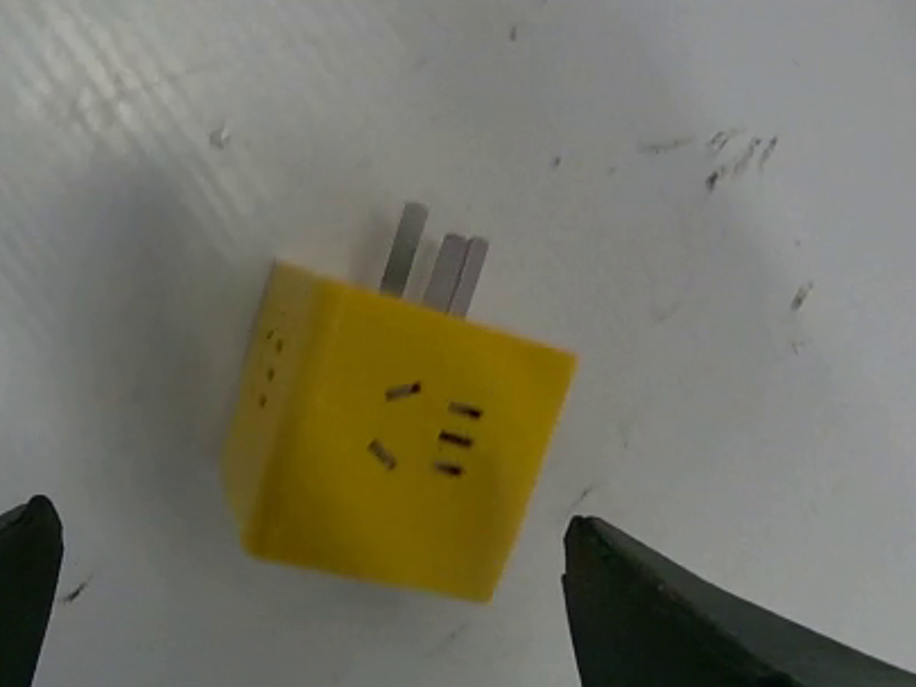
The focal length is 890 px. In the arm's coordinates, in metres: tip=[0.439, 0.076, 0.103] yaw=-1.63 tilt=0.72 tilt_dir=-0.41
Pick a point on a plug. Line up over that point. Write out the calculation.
Plug: pixel (396, 419)
Going straight down, the gripper lands at: (274, 485)
Offset right in the image ≈ 0.024 m
Offset up in the image ≈ 0.012 m
Image right, in the arm's axes = (cos(yaw), sin(yaw)) = (cos(-1.63), sin(-1.63)) = (-0.059, -0.998)
Image up, in the arm's axes = (-sin(yaw), cos(yaw)) = (0.998, -0.059)
Move = offset right × image right + offset up × image up = 0.024 × (-0.059, -0.998) + 0.012 × (0.998, -0.059) = (0.011, -0.025) m
New position = tip + move = (0.439, 0.076) + (0.011, -0.025) = (0.450, 0.051) m
Length of the move = √(0.011² + (-0.025)²) = 0.027 m
Lined up before moving (within 0.02 m)? 0.027 ≥ 0.02, so no
